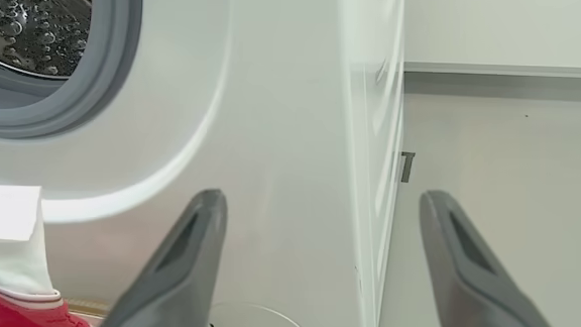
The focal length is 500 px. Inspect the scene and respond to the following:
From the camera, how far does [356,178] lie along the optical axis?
32.7cm

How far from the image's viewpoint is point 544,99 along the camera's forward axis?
899 millimetres

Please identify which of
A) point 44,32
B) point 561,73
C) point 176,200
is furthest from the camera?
point 561,73

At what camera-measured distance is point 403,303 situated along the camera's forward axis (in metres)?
0.576

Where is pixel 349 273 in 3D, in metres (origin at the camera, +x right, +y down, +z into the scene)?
(0.044, 0.083, 0.379)

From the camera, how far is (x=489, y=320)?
74 millimetres

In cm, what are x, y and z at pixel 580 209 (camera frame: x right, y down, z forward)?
(39.4, 6.3, 66.8)

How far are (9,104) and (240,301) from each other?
24.7 cm

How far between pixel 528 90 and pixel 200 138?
0.801m

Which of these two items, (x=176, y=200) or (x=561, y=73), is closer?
(x=176, y=200)

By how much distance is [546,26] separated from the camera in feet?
2.638

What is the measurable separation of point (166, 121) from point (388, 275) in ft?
1.229

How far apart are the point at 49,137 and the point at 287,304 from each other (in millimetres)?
234

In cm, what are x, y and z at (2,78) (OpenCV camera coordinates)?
(-25.6, -7.6, 44.2)

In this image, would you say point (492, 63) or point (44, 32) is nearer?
point (44, 32)

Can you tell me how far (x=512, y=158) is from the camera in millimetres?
771

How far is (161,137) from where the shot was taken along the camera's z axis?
357mm

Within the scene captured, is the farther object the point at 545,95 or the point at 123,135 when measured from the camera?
the point at 545,95

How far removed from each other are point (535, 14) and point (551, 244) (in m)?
0.391

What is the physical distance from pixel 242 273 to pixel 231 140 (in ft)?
0.445

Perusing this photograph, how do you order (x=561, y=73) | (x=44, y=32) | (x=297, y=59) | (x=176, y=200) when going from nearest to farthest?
(x=297, y=59), (x=176, y=200), (x=44, y=32), (x=561, y=73)

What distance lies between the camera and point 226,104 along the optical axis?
305 mm

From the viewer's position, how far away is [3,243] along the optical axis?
0.886ft
